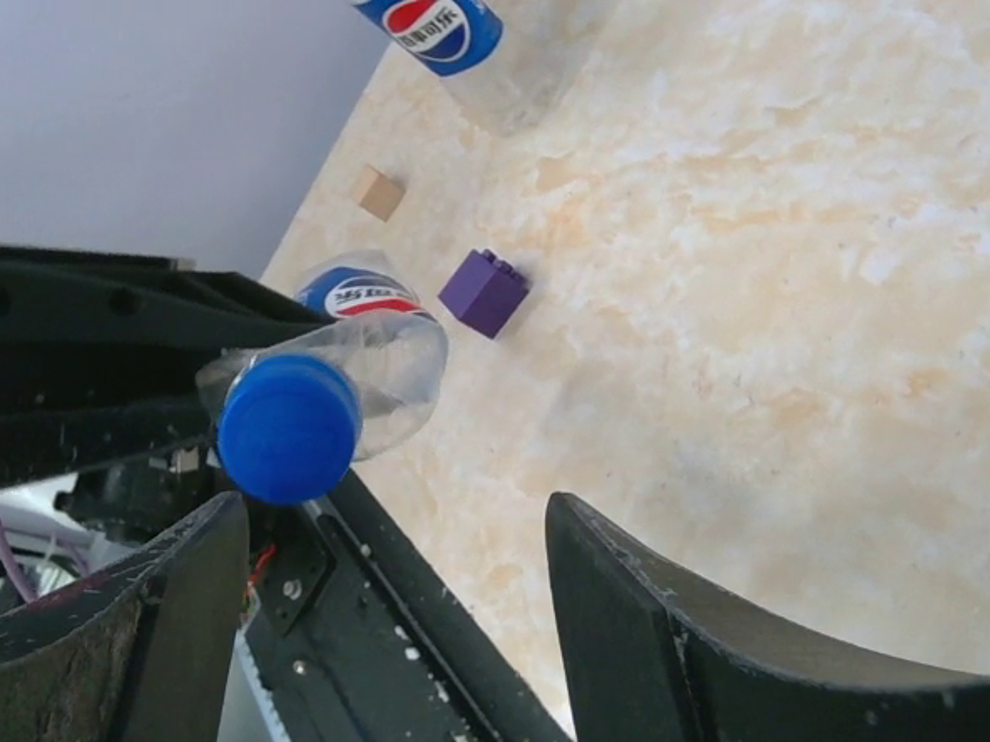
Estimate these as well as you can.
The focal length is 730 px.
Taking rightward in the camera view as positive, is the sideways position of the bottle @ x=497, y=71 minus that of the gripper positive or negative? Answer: Positive
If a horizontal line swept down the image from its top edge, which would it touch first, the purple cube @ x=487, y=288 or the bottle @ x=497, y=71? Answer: The bottle
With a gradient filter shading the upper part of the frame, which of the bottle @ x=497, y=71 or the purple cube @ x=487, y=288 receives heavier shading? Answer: The bottle
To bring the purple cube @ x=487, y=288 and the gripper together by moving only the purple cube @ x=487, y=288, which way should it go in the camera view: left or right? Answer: Left
